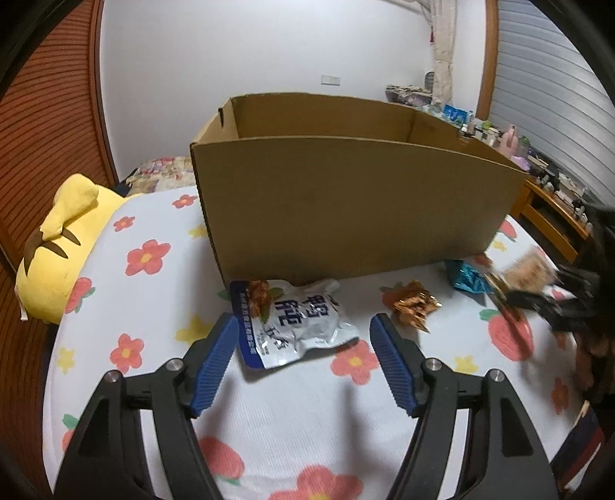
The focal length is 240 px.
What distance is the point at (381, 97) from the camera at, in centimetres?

173.9 cm

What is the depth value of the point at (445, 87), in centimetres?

133.4 cm

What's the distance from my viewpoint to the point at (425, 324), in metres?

0.171 m

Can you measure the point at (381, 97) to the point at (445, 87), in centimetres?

62.0 cm

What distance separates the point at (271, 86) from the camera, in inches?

59.2 in

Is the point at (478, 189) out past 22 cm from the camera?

no

